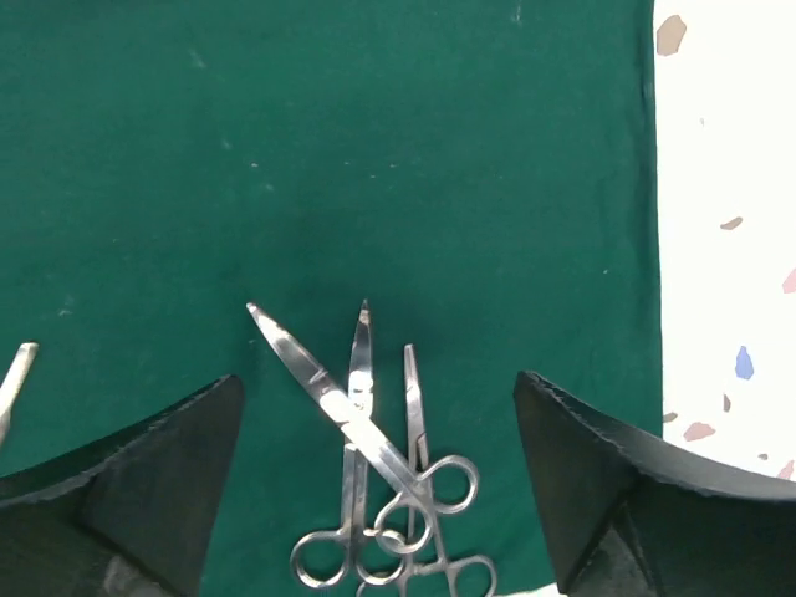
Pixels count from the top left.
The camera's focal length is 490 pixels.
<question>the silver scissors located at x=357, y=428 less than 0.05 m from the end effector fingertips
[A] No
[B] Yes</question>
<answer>[A] No</answer>
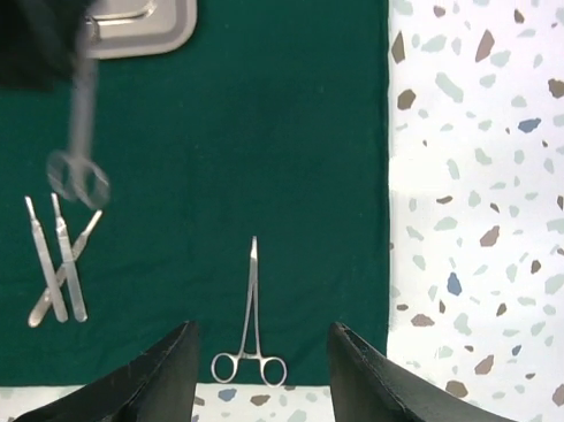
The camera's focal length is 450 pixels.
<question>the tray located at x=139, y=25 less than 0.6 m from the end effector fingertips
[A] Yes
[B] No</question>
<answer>[A] Yes</answer>
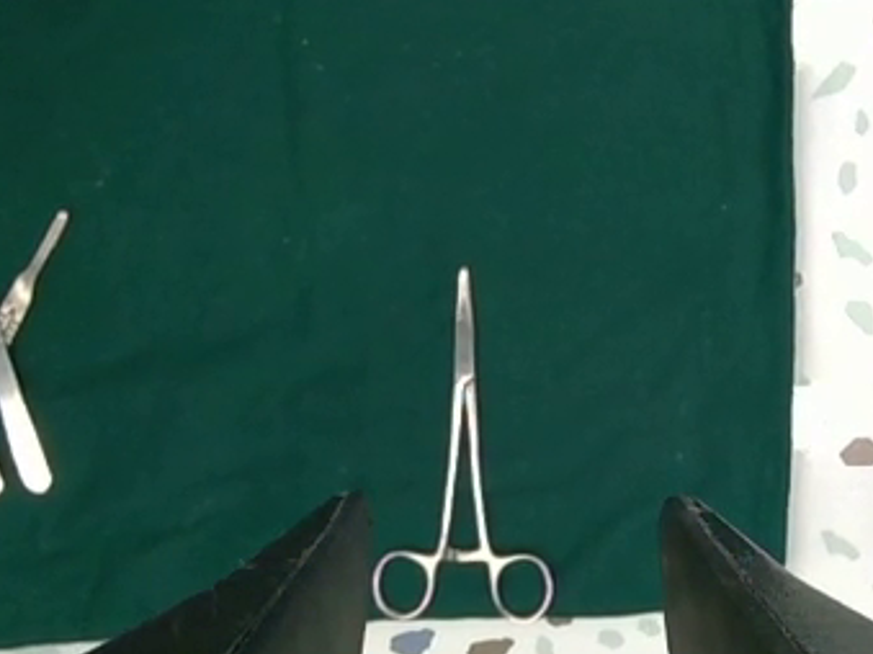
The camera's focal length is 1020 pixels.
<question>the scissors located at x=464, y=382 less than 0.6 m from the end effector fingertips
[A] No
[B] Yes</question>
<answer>[B] Yes</answer>
